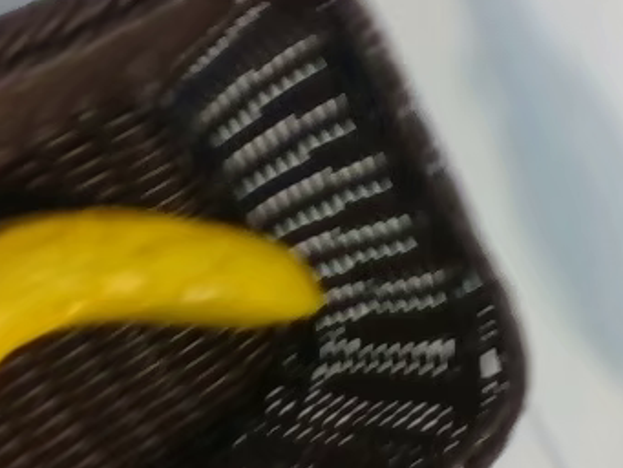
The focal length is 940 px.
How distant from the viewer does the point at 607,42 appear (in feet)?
1.903

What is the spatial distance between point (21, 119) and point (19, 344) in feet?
0.199

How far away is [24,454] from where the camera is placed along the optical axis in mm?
267

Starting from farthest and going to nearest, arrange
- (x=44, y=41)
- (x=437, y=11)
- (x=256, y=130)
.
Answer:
1. (x=437, y=11)
2. (x=256, y=130)
3. (x=44, y=41)

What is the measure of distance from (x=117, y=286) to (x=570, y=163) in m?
0.331

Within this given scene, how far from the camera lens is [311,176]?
304 millimetres

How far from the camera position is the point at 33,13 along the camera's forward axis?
0.216 metres

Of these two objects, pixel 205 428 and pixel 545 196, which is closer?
pixel 205 428

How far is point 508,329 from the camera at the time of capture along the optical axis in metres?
0.295

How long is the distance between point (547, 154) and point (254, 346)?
245mm

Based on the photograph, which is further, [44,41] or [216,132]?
[216,132]

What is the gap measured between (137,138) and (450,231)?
4.04 inches

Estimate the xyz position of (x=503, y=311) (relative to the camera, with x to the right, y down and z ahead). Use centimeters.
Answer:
(6.0, 2.4, 29.4)

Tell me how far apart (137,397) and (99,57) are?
107mm

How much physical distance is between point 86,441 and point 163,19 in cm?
12.4

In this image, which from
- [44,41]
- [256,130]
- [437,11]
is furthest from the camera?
[437,11]

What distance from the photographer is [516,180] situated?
47.9 cm

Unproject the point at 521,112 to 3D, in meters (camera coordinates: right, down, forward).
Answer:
(0.110, -0.064, 0.493)

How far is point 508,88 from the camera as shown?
0.487m

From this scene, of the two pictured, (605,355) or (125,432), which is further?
(605,355)

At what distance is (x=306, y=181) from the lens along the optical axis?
0.306 metres

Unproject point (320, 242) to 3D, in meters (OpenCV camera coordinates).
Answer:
(0.003, 0.003, 0.316)

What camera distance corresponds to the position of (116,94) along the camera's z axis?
0.975 ft
